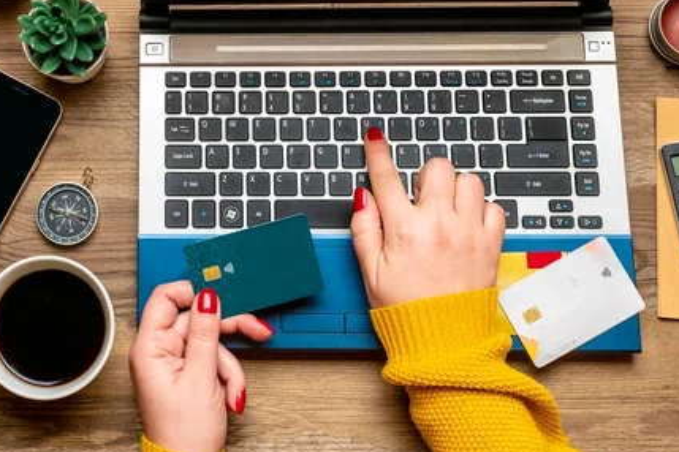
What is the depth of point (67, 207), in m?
0.785
